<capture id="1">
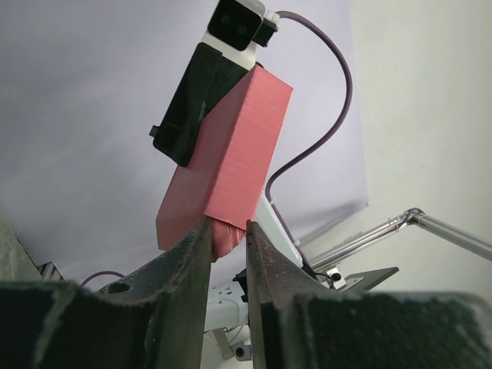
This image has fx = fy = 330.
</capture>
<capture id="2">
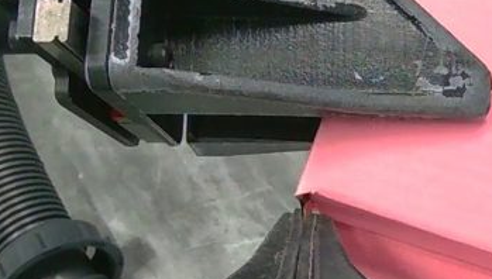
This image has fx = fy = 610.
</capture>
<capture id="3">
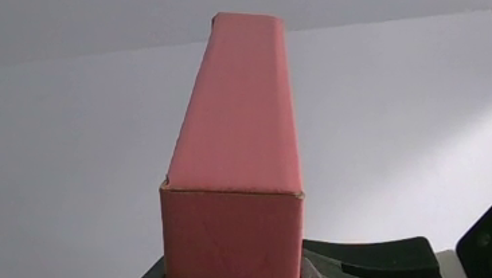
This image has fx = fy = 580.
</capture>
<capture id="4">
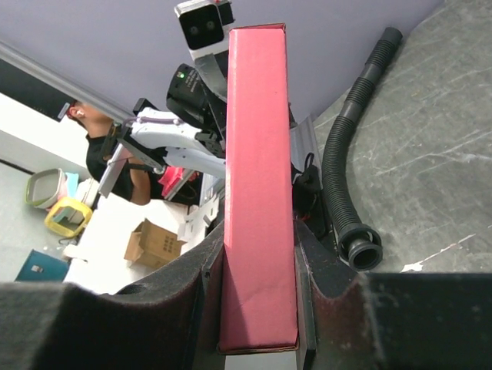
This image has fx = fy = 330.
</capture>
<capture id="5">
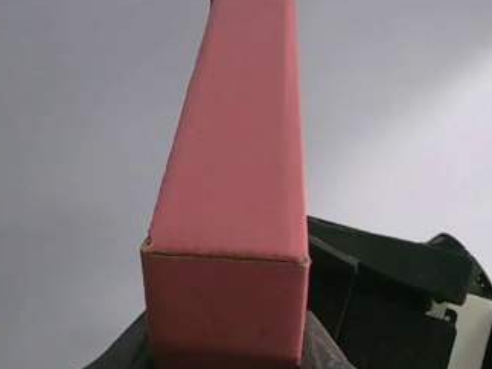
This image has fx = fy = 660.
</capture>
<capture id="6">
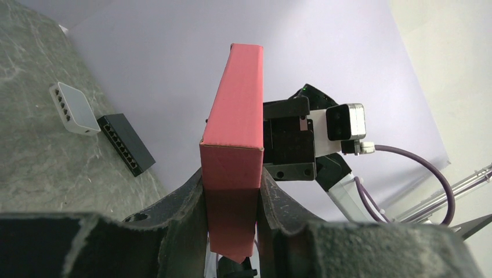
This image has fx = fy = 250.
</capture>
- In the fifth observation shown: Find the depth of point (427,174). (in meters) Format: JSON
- {"estimate_m": 0.858}
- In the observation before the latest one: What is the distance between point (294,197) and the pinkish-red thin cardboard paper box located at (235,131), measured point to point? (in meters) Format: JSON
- {"estimate_m": 0.023}
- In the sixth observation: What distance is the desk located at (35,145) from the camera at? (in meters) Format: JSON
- {"estimate_m": 0.378}
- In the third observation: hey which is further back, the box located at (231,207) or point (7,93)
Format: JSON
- {"estimate": "point (7,93)"}
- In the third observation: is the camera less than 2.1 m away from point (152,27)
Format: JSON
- {"estimate": true}
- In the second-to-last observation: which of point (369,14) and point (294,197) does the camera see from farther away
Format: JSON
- {"estimate": "point (369,14)"}
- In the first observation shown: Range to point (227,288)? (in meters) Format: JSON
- {"estimate_m": 0.543}
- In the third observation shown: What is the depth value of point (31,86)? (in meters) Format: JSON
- {"estimate_m": 0.886}
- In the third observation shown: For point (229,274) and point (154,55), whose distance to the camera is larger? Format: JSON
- {"estimate": "point (154,55)"}
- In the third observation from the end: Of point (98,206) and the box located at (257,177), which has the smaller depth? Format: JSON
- {"estimate": "box located at (257,177)"}
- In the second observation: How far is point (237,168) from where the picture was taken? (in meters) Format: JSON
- {"estimate_m": 0.385}
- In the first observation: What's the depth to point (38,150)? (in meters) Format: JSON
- {"estimate_m": 0.638}
